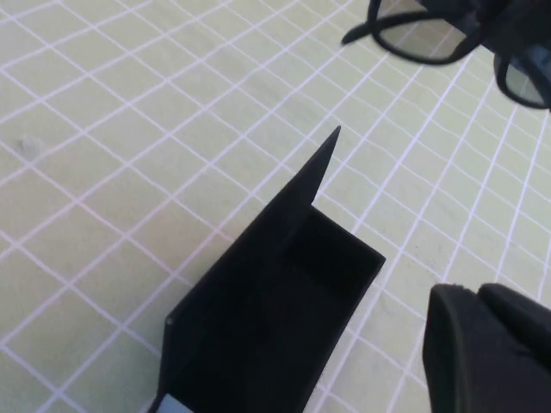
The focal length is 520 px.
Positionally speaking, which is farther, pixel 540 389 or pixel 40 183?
pixel 40 183

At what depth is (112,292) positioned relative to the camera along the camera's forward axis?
30.2cm

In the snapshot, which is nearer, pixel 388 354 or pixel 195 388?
pixel 195 388

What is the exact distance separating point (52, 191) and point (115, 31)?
0.591 feet

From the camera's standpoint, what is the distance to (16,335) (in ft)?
0.890

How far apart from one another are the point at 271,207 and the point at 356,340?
0.436 feet

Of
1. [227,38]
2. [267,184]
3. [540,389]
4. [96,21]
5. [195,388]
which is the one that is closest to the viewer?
[540,389]

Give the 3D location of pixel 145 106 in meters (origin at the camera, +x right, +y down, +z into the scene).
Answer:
(-0.096, -0.082, 0.399)

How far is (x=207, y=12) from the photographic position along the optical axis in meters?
0.504

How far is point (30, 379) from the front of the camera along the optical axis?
0.855 feet

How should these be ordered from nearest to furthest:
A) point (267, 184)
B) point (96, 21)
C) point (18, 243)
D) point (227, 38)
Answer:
point (18, 243), point (267, 184), point (96, 21), point (227, 38)

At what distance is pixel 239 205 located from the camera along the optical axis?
37.4cm

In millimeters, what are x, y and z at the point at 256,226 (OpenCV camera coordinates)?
(-7, 6, 247)

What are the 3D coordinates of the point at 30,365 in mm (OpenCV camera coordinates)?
(-122, 77, 265)

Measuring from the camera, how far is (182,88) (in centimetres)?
42.6

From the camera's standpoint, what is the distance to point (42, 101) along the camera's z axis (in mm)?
368

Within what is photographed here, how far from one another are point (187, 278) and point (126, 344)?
0.182ft

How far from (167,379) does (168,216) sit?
0.423 ft

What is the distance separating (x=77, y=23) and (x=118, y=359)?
0.290 m

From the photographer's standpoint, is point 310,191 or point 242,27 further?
point 242,27

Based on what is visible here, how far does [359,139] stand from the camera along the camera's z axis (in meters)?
0.466

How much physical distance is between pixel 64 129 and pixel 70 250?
3.84 inches

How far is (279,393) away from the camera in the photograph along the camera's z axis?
287 mm
